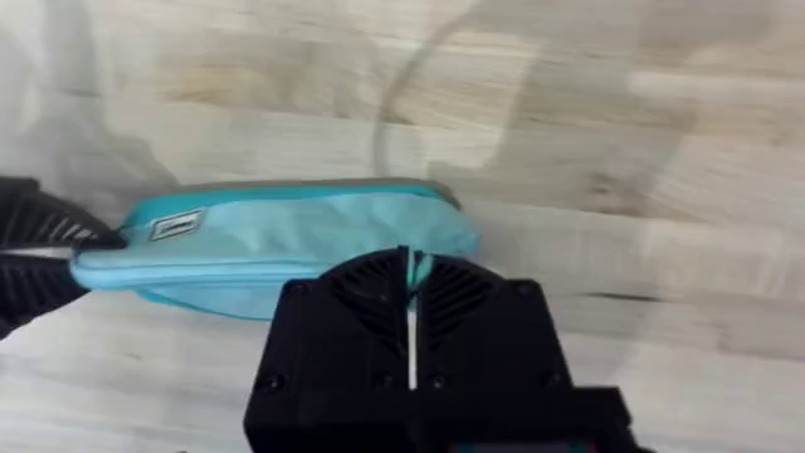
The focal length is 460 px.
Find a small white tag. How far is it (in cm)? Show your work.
Location: (174, 225)
Opposite edges: (150, 231), (201, 219)
Span in the image = sqrt((201 - 150)^2 + (231 - 219)^2) = 52 px
True span ≈ 3.2 cm
Depth = focal length * true span / span in the image = 460 * 3.2 / 52 = 28.3 cm
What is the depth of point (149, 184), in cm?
33.7
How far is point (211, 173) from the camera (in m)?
0.329
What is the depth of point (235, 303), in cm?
31.6
